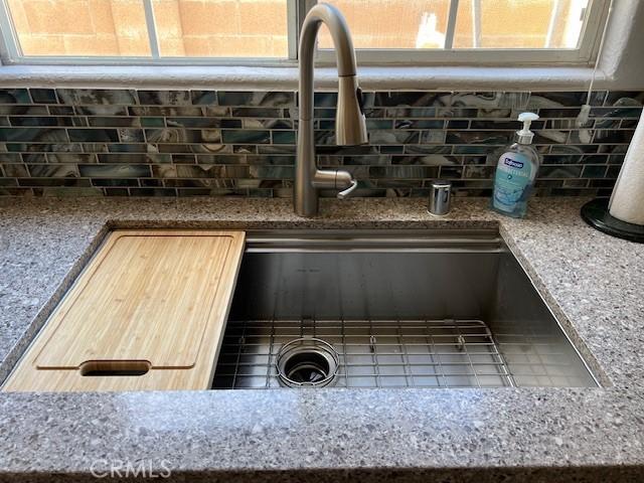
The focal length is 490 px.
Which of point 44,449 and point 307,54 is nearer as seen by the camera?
point 44,449

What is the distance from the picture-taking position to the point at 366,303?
1112mm

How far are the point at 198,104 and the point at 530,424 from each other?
86 cm

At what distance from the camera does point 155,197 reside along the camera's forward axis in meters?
1.16

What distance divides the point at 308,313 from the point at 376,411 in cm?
50

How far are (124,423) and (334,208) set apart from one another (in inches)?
26.0

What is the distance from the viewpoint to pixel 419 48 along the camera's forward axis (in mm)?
1116

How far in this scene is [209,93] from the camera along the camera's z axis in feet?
3.42

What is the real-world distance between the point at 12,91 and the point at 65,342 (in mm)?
604

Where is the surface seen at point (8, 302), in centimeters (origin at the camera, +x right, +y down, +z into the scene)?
(-51, 10, 80)

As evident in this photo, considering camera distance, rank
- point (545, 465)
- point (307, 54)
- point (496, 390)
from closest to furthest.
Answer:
point (545, 465) → point (496, 390) → point (307, 54)

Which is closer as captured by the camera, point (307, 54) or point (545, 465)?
point (545, 465)

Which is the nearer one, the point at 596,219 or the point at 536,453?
the point at 536,453

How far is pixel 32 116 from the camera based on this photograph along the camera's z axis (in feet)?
3.48

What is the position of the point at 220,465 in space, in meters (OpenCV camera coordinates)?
(-0.11, 0.25, 0.55)

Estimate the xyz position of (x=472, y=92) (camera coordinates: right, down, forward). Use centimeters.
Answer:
(32, -32, 106)

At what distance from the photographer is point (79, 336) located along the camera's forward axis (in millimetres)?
769

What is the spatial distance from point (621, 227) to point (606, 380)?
451 mm

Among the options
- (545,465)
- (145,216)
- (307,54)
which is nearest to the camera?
(545,465)

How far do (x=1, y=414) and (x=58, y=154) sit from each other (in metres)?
0.67

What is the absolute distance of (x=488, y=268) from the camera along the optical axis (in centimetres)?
107

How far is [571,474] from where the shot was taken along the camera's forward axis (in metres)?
0.56

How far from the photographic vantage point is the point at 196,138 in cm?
109
